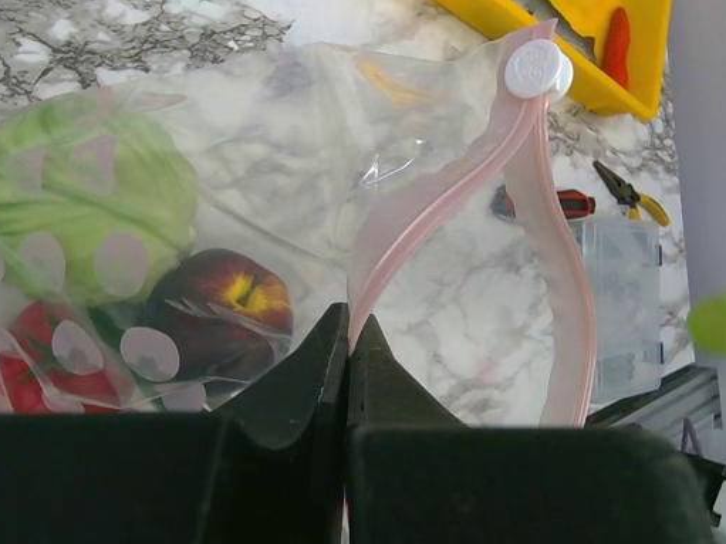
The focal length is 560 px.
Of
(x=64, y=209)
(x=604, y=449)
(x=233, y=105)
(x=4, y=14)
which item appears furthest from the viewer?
(x=233, y=105)

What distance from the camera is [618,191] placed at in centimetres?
67.3

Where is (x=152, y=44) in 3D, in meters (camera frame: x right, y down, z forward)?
(-0.143, -0.155, 0.375)

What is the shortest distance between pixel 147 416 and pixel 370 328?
9.2 centimetres

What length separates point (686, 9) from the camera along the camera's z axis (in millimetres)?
757

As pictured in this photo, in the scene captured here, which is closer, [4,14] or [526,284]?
[4,14]

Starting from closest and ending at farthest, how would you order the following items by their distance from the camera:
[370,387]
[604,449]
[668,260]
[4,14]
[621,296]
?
[604,449] → [370,387] → [4,14] → [621,296] → [668,260]

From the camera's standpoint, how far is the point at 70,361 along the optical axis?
28.0cm

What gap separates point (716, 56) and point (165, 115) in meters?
0.741

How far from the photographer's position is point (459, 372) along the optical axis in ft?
1.756

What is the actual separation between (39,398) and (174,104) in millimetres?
206

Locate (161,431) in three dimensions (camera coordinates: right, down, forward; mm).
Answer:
(-12, 10, 34)

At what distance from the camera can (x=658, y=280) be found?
672 mm

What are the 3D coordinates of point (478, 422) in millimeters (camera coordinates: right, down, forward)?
(113, 148, 549)

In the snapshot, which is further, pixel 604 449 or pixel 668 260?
pixel 668 260

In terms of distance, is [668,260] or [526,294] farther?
[668,260]

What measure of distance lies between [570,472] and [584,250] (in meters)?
0.620

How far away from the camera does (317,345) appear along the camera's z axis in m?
0.112

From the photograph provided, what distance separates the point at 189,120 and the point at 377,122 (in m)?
0.156

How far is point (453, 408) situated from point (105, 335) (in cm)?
34.7

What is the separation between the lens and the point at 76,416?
3.5cm

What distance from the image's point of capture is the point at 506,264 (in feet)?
1.872

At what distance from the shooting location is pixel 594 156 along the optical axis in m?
0.657
